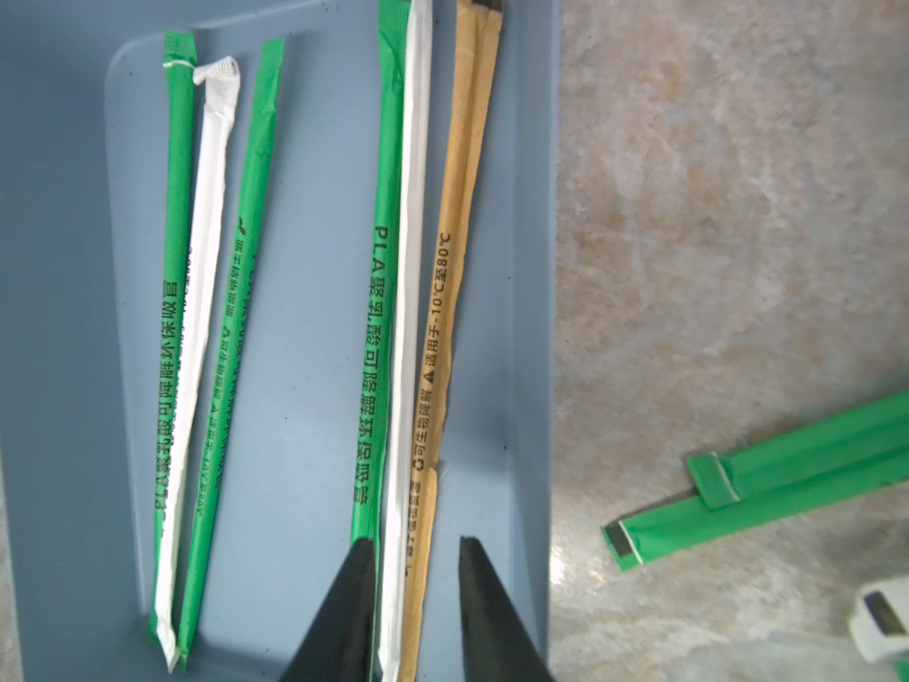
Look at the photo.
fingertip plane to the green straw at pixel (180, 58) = 10.5cm
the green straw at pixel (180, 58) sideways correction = Left by 9.1cm
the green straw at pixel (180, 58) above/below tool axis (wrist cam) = Up by 11.2cm
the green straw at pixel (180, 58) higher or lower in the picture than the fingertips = Higher
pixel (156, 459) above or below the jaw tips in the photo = Above
